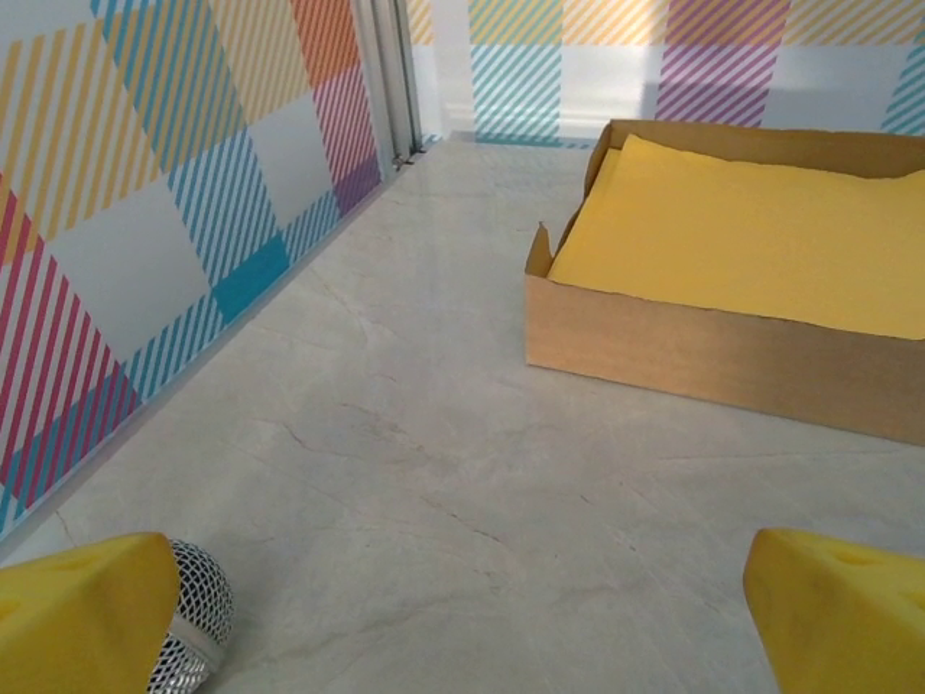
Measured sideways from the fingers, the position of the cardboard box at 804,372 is 15 centimeters to the right.
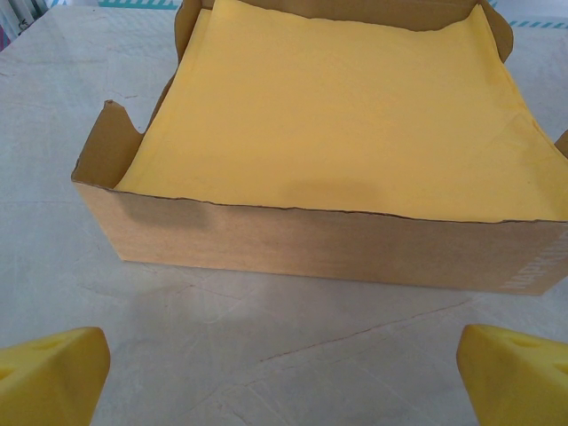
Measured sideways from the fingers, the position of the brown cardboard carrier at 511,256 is 9 centimeters to the right.
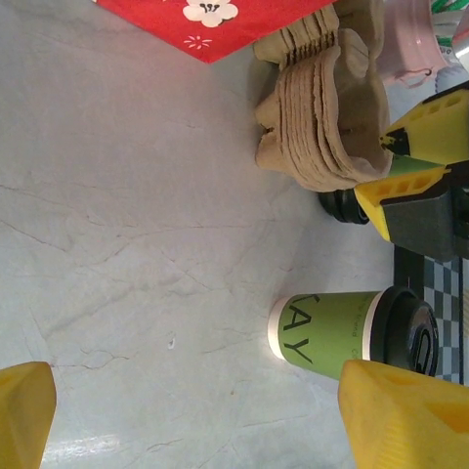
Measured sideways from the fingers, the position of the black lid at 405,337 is 15 centimeters to the right.
